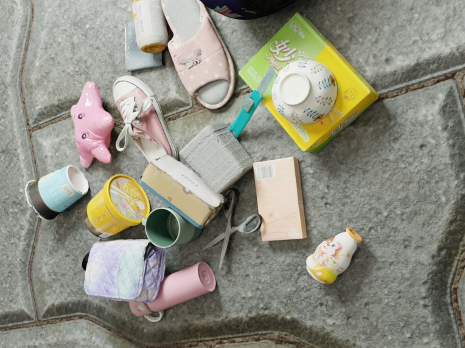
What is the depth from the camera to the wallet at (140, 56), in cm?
124.4
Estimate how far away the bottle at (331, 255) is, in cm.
101.2
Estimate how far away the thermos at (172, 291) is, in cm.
119.6
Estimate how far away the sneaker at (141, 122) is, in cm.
121.3
